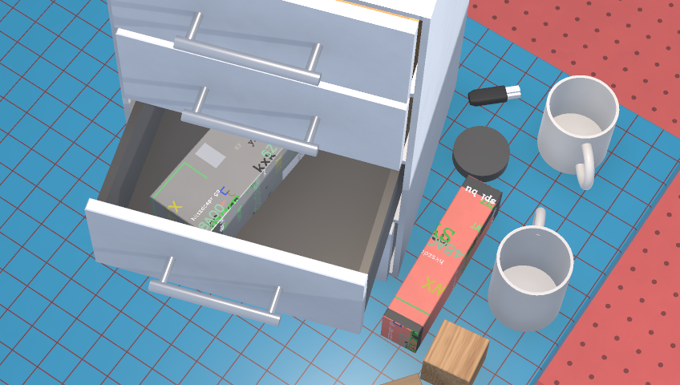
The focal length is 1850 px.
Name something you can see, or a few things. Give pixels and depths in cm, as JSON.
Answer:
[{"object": "mug", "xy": [577, 126], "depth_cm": 194.7}]

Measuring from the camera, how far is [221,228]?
1.694 metres

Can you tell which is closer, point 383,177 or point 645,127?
point 383,177

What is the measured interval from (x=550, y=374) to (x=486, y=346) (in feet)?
3.253

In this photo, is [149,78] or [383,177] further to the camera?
[383,177]

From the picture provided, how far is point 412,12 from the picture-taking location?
1.439 metres

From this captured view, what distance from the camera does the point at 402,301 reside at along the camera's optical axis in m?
1.802

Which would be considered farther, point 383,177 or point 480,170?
point 480,170

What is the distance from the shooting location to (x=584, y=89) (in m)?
1.908

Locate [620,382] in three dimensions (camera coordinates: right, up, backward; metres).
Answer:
(0.415, -0.281, -2.749)

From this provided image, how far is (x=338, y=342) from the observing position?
1833mm

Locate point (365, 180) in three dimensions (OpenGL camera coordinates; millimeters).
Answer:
(24, 11, -1771)

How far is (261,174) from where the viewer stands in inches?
66.96

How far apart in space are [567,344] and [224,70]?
1318 millimetres

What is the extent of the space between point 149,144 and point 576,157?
17.31 inches

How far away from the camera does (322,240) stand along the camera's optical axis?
1741 mm

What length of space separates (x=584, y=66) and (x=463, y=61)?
1.048 m

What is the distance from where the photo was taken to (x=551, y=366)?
275.8 cm
